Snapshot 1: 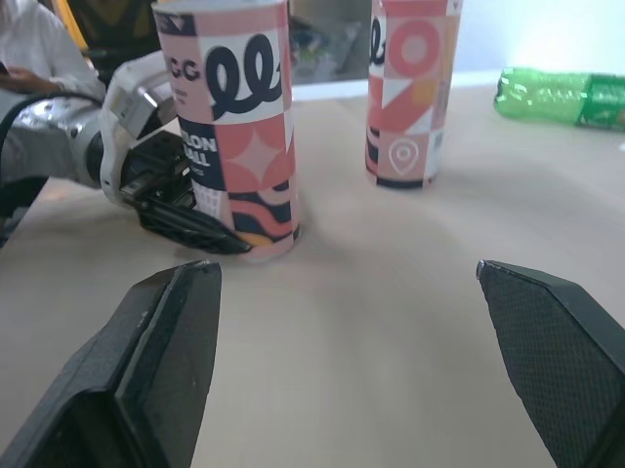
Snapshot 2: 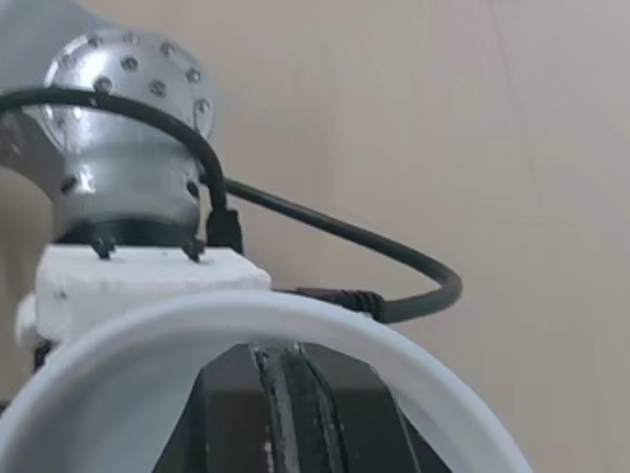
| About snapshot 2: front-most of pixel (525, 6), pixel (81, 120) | Pixel (81, 120). |
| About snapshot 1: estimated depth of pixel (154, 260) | 26 cm. |
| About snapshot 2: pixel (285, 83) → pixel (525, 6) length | 19 cm. |
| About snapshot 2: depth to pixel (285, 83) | 37 cm. |
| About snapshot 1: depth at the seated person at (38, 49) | 127 cm. |
